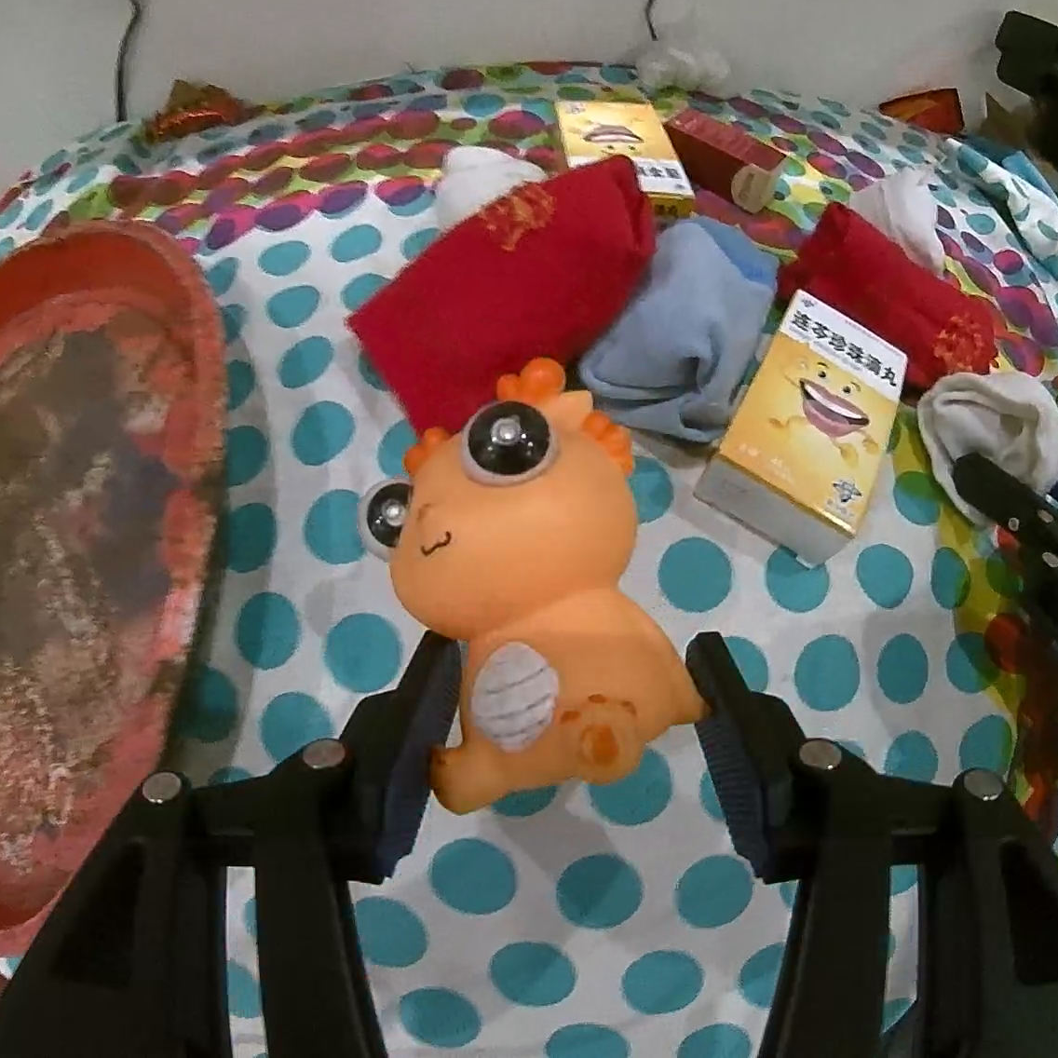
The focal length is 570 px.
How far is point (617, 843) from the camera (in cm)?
14.1
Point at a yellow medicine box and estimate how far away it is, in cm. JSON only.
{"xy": [814, 435], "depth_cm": 16.8}
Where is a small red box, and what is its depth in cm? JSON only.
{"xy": [721, 146], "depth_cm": 23.7}
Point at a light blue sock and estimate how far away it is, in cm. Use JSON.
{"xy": [684, 351], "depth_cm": 15.8}
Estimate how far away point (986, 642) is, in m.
0.172
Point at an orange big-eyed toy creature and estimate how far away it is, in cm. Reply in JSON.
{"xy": [530, 584], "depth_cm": 9.4}
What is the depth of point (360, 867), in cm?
6.0
